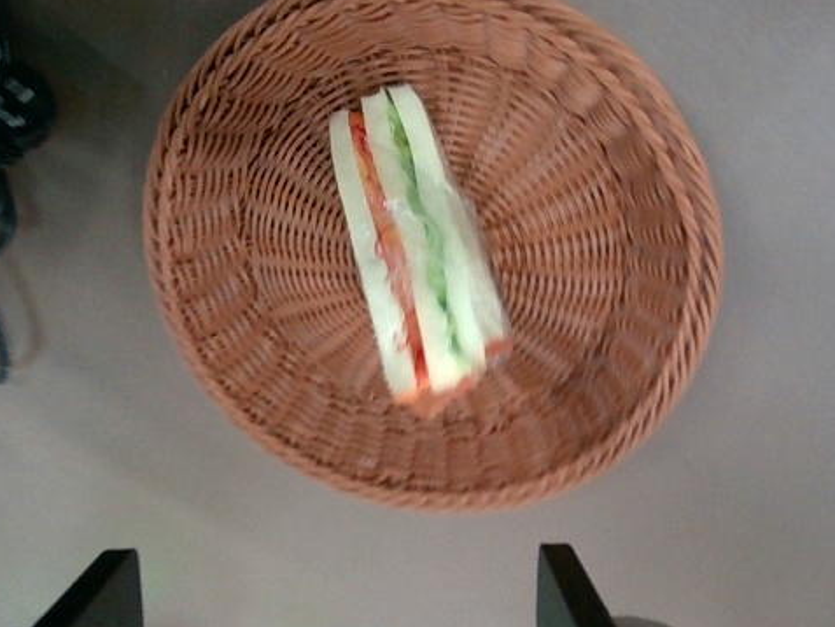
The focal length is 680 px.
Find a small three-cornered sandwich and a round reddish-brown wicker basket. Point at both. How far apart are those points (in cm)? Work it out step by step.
Small three-cornered sandwich: at (410, 253), depth ≈ 28.9 cm
Round reddish-brown wicker basket: at (604, 253), depth ≈ 36.7 cm
Offset across the image ≈ 10.3 cm
Depth offset = 36.7 − 28.9 = 7.8 cm
Straight-line distance = √(offset across the image² + depth offset²) = √(10.3² + 7.8²) = 12.9 cm
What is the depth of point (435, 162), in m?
0.303
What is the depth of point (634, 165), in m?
0.327
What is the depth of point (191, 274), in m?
0.377
